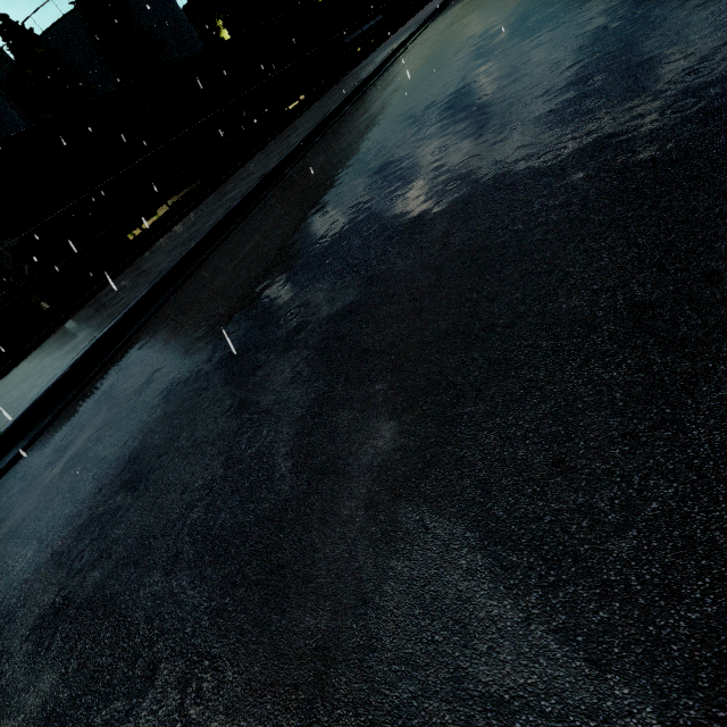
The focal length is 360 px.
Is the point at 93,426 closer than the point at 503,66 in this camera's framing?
Yes

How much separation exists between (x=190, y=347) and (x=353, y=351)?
2.63 meters

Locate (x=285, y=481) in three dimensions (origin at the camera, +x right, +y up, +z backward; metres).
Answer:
(-0.42, -0.63, -1.96)

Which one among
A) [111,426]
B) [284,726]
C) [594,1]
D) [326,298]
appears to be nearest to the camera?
[284,726]

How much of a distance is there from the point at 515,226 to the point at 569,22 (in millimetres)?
5429

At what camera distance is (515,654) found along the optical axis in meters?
1.03

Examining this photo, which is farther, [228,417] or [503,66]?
[503,66]

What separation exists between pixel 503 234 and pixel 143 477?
3.16 metres

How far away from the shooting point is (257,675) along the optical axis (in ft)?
4.44

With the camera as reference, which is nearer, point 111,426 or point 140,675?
point 140,675

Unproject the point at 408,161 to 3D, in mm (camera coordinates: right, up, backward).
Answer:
(589, 2646, -4770)

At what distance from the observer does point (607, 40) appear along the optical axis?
4043 mm

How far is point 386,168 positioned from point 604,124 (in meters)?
2.88

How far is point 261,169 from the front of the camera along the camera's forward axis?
10898mm

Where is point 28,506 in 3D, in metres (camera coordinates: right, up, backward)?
(-3.21, -1.37, -3.49)

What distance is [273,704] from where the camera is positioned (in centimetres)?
126

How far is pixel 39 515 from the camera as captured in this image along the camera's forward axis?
3.24 meters

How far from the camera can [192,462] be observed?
2.54 m

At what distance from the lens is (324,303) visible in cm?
319

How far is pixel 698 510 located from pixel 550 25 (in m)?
7.86

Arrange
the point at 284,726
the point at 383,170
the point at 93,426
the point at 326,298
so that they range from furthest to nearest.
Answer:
the point at 383,170, the point at 93,426, the point at 326,298, the point at 284,726

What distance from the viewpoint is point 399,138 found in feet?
19.4

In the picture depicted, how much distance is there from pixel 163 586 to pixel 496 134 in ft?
15.5
